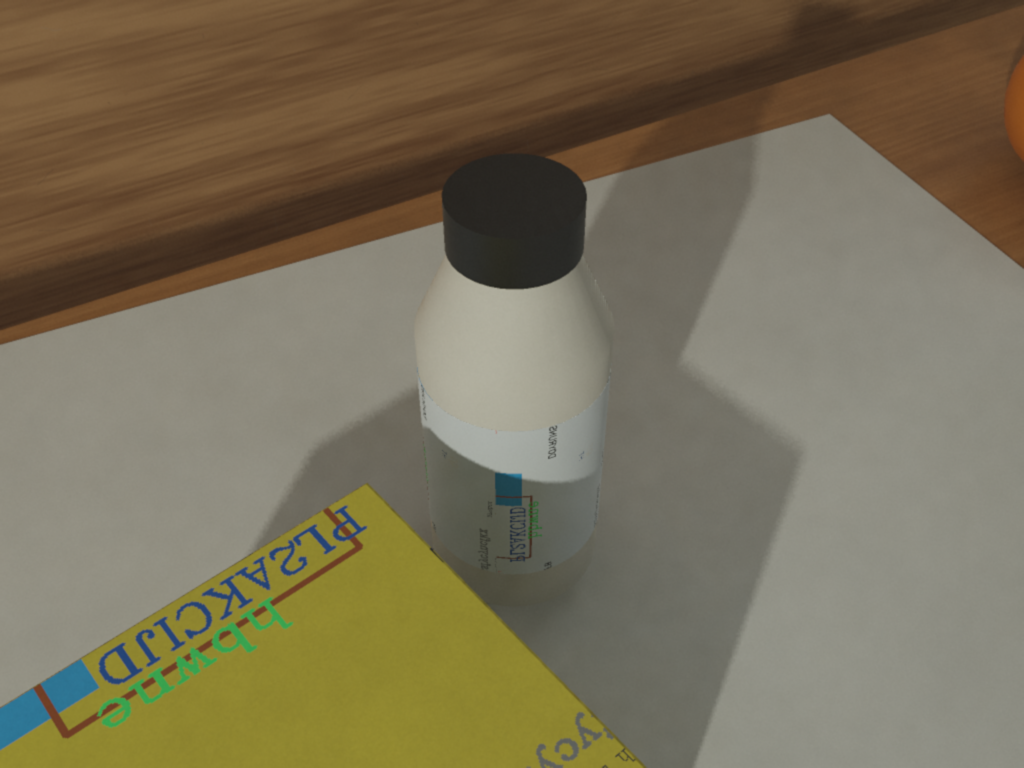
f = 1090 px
Pixel (635, 366) — depth? Use cm. Number only. 35.7
Pixel (536, 561) — depth? Use cm. Number only. 27.9
Pixel (199, 126) — depth? Use cm. Number only. 67.2
Pixel (296, 762) — depth? Use cm. Number only. 18.6
Pixel (391, 378) — depth? Use cm. Number only. 35.3
Pixel (263, 661) — depth? Use cm. Number only. 19.9
Tell me how far it is between pixel (199, 126) and pixel (296, 762). Use cm. Number only. 55.7
